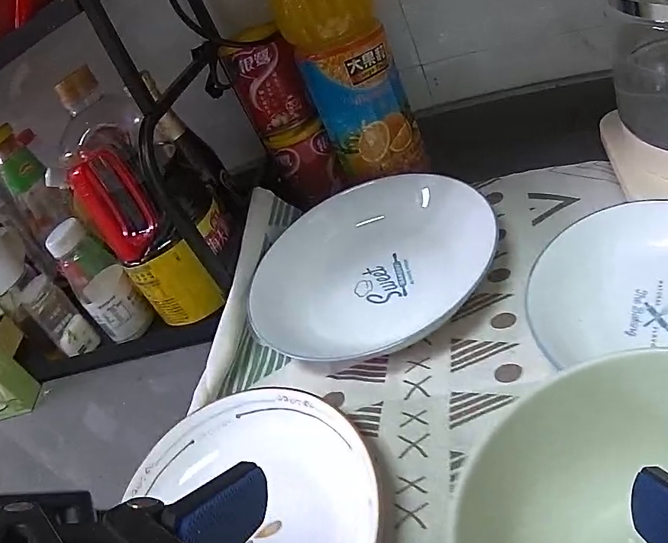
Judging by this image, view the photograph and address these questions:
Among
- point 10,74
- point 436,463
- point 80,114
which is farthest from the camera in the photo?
point 10,74

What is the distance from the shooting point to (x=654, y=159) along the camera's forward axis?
0.364 metres

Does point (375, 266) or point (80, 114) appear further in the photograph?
point (375, 266)

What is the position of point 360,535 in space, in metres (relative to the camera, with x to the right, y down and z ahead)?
(0.010, 0.139, 0.278)

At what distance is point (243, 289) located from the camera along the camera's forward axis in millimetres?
445

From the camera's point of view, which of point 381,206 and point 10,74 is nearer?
point 381,206

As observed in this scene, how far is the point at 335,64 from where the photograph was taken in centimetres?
43.1

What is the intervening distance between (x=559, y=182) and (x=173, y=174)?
0.312m

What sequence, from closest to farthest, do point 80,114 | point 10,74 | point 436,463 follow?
point 436,463, point 80,114, point 10,74

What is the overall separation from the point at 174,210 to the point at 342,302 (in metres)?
0.148

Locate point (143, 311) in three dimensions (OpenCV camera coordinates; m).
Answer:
(-0.186, 0.034, 0.528)

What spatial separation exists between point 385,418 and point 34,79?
51.7 cm

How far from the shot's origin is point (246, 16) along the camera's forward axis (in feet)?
1.623

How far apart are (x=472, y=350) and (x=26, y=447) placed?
460 millimetres

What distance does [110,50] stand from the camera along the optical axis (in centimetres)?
35.5

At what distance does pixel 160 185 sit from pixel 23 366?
352 millimetres

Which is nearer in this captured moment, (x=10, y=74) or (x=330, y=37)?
(x=330, y=37)

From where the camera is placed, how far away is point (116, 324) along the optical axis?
51.2cm

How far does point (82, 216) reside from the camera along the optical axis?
47.1 centimetres

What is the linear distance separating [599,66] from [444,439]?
1.287 feet

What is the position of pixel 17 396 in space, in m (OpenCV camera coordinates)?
(-0.349, 0.121, 0.536)

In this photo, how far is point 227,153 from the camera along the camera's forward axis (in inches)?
22.78

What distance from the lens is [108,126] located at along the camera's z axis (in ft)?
1.317
